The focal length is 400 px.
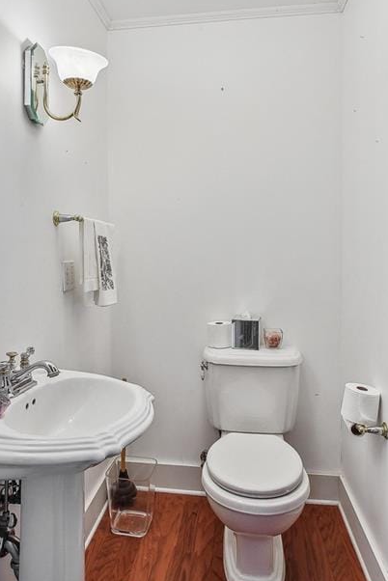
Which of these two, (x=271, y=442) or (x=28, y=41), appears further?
(x=271, y=442)

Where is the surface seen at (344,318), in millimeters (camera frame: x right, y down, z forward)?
(704, 126, 1891)

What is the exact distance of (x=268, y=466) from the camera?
1475 millimetres

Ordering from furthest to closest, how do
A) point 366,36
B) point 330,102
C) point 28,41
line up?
point 330,102 → point 366,36 → point 28,41

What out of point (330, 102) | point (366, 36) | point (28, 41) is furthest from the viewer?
point (330, 102)

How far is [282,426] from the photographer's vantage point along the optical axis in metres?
1.83

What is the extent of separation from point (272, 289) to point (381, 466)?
2.78 feet

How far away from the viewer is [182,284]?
6.52 ft

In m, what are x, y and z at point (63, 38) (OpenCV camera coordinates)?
(-0.50, -0.97, 1.45)

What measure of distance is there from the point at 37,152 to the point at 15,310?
0.53 metres

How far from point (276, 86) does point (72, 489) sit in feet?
6.05

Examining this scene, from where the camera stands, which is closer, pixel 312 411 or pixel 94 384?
pixel 94 384

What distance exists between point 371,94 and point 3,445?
1.62m

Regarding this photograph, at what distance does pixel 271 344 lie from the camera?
1.88m

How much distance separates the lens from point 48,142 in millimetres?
1354

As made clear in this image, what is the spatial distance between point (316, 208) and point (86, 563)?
5.85ft

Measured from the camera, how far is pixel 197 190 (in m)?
1.93

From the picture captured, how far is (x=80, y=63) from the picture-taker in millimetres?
1263

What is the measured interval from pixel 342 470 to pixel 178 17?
233 cm

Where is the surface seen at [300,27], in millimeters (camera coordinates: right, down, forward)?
(508, -1254, 1824)

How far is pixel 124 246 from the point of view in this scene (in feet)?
6.55

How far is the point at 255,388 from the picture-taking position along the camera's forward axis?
181cm

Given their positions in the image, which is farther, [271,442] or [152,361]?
[152,361]
